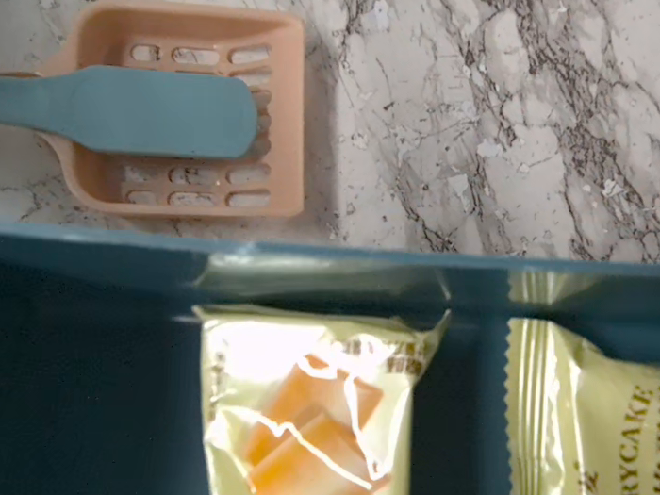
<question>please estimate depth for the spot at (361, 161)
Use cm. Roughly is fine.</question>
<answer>The depth is 31 cm.</answer>
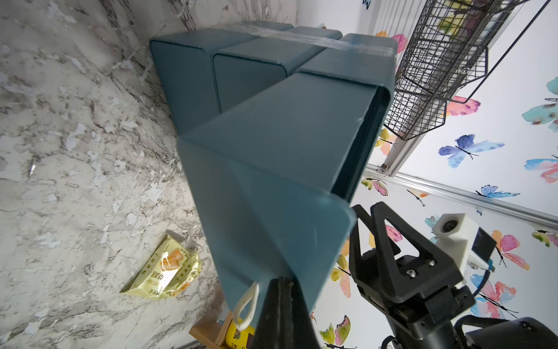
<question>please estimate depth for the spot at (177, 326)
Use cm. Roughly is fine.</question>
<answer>The depth is 39 cm.</answer>
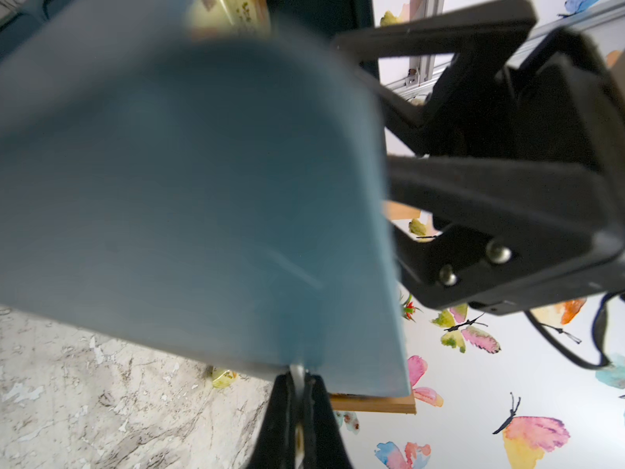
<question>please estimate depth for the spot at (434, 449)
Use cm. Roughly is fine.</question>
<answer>The depth is 55 cm.</answer>
